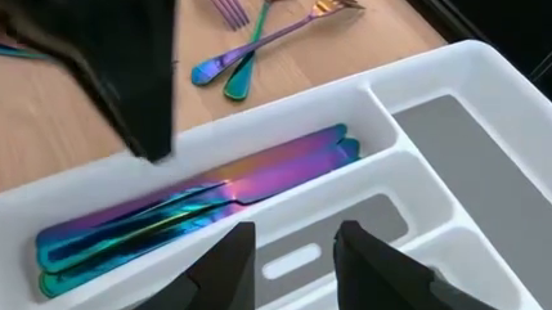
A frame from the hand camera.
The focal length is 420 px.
Looking at this photo, what's the depth of the smooth white plastic tray at (447, 72)? (Unit: m)
Seen from the camera, the smooth white plastic tray at (447, 72) lies at a depth of 0.358 m.
Looking at this photo, what's the depth of point (306, 242)? (Unit: m)
Seen from the camera, point (306, 242) lies at a depth of 0.279 m.
Looking at this photo, what's the depth of point (119, 157)? (Unit: m)
Seen from the camera, point (119, 157) lies at a depth of 0.243 m.
Looking at this photo, what's the depth of the silverware at (189, 209)? (Unit: m)
Seen from the camera, the silverware at (189, 209) lies at a depth of 0.273 m.
Looking at this photo, what's the depth of point (526, 257)? (Unit: m)
Seen from the camera, point (526, 257) lies at a depth of 0.299 m.
Looking at this photo, what's the depth of point (212, 106)? (Unit: m)
Seen from the camera, point (212, 106) lies at a depth of 0.336 m.
Who's farther from the camera here, point (178, 80) or point (367, 191)?
As for point (178, 80) and point (367, 191), the farther away is point (178, 80).
